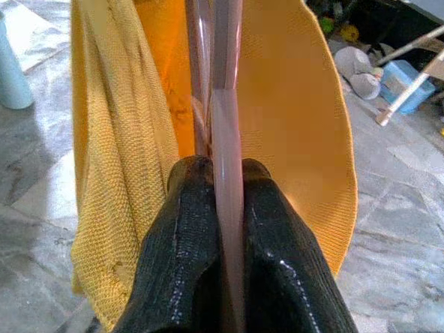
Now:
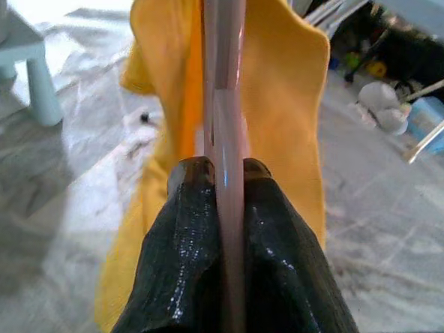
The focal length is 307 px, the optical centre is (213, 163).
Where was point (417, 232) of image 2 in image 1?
[390, 191]
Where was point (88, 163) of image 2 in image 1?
[67, 145]
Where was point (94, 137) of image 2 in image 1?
[70, 118]
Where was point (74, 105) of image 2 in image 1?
[45, 85]
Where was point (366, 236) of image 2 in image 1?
hidden
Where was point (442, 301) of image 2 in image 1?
[411, 251]
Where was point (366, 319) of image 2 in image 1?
[346, 273]
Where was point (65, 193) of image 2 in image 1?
[47, 178]
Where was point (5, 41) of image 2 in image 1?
out of view
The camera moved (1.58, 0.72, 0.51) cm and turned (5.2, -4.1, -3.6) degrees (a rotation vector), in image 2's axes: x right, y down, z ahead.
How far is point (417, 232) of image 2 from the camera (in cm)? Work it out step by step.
Same point in image 1: (390, 191)
Lens distortion: small
Without the rotation = (390, 191) rotated by (-5.2, 4.1, 3.6) degrees = (420, 234)
Parallax in x = 420 - 417 = 3 px, too small to triangulate
Estimated depth ≈ 127.1 cm
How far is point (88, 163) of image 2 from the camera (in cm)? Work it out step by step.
Same point in image 1: (67, 145)
Lens distortion: small
Without the rotation = (67, 145) rotated by (-5.2, 4.1, 3.6) degrees = (94, 165)
Parallax in x = 94 - 88 = 6 px, too small to triangulate
Estimated depth ≈ 93.0 cm
